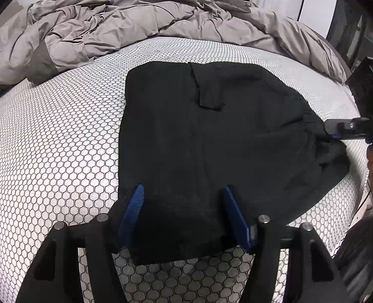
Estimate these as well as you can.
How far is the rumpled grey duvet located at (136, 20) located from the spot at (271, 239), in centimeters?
Estimated: 66 cm.

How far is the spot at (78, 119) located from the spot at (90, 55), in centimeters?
Estimated: 29 cm.

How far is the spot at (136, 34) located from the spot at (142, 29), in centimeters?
Estimated: 3 cm.

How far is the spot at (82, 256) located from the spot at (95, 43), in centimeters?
Estimated: 54 cm.

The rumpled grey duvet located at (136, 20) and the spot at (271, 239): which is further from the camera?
The rumpled grey duvet located at (136, 20) is deeper.

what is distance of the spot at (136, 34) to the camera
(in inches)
Approximately 17 in.

